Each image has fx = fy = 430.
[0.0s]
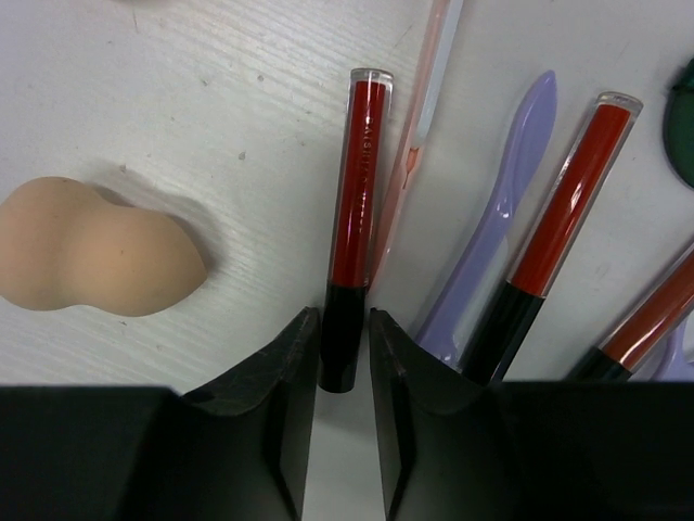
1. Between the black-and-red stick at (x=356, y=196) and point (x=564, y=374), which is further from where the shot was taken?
point (x=564, y=374)
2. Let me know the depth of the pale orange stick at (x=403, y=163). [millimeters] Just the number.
138
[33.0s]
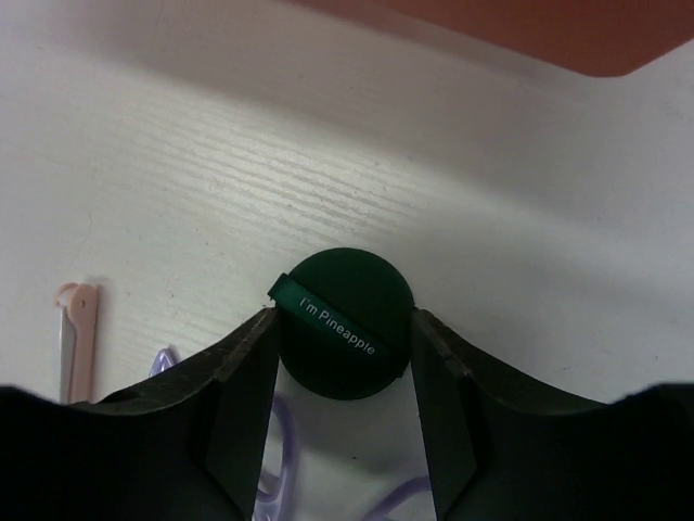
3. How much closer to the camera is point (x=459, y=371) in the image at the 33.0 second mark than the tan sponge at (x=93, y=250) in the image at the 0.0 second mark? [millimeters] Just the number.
30
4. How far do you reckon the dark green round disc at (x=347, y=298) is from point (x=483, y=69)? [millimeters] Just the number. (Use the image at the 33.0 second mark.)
94
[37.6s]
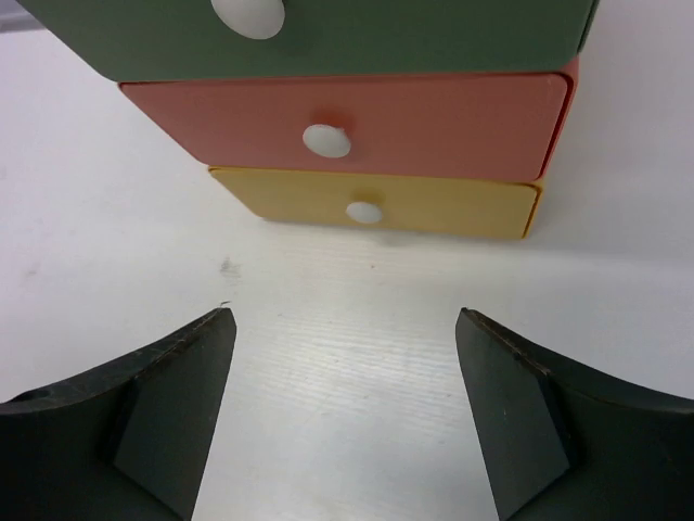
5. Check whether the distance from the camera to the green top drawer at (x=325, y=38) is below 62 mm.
No.
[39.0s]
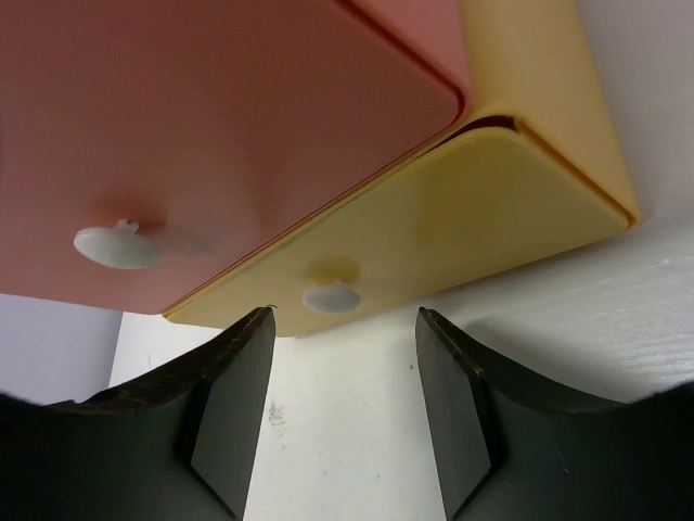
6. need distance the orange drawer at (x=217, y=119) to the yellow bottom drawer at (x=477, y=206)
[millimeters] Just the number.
62
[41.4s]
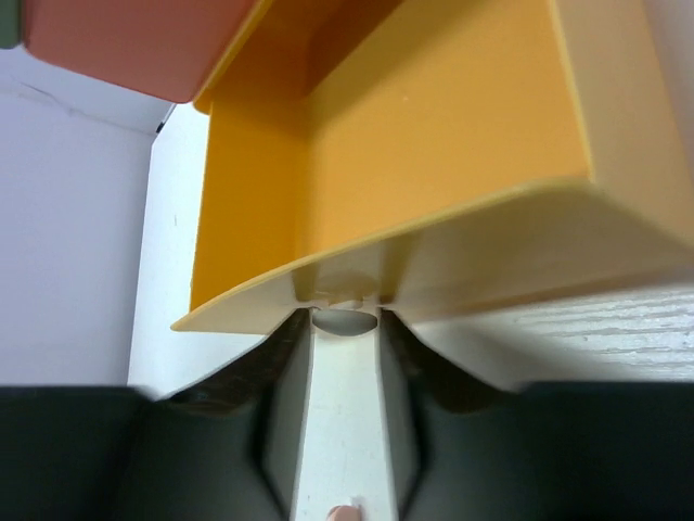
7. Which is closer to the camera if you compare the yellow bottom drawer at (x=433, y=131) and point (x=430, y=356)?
point (x=430, y=356)
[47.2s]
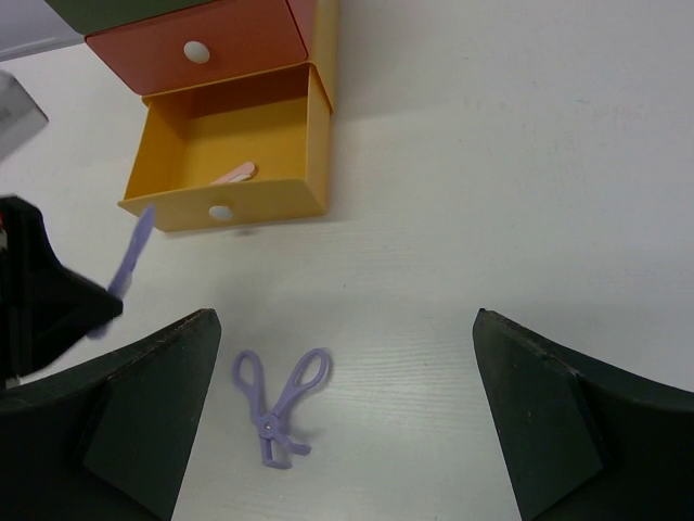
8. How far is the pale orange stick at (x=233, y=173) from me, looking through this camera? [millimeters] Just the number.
445
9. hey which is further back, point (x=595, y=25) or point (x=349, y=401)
point (x=595, y=25)
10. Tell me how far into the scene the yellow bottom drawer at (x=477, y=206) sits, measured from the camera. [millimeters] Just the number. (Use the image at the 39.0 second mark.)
102
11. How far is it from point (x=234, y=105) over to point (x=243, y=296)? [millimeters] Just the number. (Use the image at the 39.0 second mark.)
104
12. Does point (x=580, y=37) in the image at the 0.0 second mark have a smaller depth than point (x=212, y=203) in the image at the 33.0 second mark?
Yes.
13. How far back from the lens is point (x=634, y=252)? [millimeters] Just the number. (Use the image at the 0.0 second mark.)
147
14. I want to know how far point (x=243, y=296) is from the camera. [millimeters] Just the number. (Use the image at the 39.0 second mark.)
167
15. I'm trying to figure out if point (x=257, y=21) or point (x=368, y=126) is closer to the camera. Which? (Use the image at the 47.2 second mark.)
point (x=257, y=21)
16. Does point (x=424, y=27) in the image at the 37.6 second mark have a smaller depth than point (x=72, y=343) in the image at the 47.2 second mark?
Yes.
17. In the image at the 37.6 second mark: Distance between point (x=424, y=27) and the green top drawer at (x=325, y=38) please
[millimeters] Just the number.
31
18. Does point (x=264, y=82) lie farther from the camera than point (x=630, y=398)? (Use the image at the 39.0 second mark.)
No.
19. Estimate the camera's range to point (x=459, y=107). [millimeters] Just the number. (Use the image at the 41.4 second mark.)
167
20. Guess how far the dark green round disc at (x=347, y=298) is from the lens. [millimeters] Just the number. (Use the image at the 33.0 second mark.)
149
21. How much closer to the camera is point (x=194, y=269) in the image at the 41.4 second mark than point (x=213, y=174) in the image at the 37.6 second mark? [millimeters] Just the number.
47
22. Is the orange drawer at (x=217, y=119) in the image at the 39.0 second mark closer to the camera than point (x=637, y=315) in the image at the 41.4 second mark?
Yes.
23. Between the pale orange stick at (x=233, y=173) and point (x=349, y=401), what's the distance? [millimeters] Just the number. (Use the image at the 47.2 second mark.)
260
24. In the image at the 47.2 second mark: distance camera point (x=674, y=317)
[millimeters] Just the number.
286
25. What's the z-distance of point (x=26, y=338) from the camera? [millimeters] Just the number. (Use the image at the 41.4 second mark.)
605
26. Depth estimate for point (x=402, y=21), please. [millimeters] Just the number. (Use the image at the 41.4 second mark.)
204
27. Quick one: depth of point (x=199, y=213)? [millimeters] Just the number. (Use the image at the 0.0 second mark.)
142
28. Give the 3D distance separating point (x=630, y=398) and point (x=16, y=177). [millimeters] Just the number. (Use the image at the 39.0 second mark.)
160
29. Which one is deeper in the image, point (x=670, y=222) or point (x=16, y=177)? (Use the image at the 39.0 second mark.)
point (x=670, y=222)
